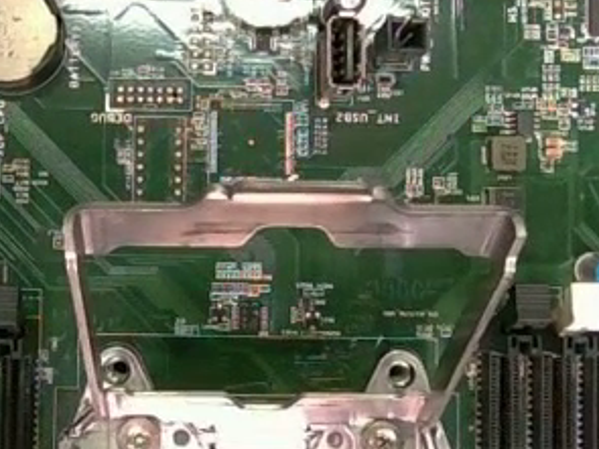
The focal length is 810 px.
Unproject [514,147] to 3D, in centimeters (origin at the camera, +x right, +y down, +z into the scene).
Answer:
(4.2, -1.5, 16.7)

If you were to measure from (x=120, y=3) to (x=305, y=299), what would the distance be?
71 mm

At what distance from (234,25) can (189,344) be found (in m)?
0.065

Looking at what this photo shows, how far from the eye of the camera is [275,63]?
0.164 meters

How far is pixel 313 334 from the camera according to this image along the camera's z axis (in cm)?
16.2

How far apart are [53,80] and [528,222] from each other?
0.100 meters

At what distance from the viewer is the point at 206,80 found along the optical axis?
16.2 centimetres

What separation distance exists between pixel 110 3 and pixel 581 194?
0.337ft

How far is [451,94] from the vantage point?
168 millimetres

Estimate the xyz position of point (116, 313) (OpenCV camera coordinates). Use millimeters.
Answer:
(-36, 18, 157)

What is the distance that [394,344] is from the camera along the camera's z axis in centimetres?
16.4

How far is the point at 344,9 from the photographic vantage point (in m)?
0.156

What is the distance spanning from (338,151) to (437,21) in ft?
0.110

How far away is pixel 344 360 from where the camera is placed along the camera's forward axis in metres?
0.162

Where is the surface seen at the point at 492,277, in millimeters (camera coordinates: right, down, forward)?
(38, 11, 167)

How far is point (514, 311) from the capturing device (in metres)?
0.152

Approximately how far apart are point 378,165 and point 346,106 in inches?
0.53

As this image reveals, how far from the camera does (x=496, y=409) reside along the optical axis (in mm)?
163
